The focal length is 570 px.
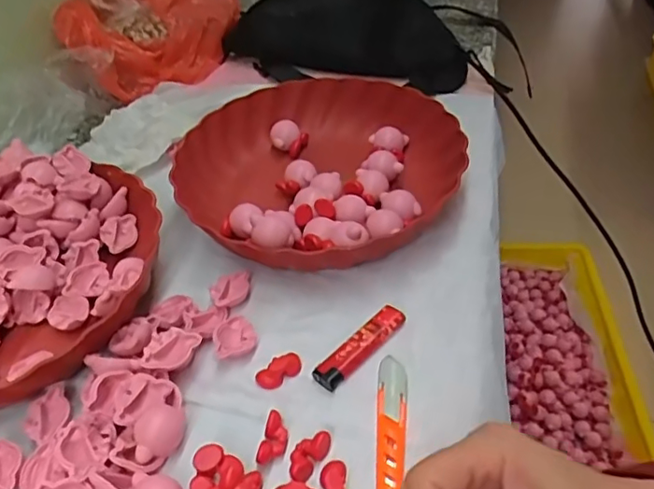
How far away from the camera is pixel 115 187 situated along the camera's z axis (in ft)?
1.624

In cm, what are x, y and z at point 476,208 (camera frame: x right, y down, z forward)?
(12.6, -3.0, 48.0)

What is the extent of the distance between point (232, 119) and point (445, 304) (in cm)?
28.1

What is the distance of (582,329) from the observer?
119.5 centimetres

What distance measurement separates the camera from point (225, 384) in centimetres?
37.6

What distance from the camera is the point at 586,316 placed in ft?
3.996

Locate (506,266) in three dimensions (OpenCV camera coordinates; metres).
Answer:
(0.422, 0.052, 1.340)

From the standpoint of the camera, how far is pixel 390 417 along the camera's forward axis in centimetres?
34.0

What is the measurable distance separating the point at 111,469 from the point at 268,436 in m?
0.090

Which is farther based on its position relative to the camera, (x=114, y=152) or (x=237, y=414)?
(x=114, y=152)

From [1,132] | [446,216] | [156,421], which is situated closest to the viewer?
[156,421]

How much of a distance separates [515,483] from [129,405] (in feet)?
0.727

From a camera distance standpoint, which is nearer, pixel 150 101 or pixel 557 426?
pixel 150 101

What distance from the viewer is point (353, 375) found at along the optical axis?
0.368 m

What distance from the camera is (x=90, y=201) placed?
1.557ft

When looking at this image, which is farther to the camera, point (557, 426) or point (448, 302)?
point (557, 426)

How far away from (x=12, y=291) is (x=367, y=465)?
0.939 feet

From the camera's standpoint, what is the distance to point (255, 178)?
21.44 inches

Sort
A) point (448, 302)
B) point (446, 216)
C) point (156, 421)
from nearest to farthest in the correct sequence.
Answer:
point (156, 421) < point (448, 302) < point (446, 216)

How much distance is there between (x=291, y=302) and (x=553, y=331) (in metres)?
0.915

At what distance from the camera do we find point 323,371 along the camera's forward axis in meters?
0.369

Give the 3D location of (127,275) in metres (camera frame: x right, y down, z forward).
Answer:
(-0.146, 0.023, 0.418)

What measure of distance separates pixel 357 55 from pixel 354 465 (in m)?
0.525
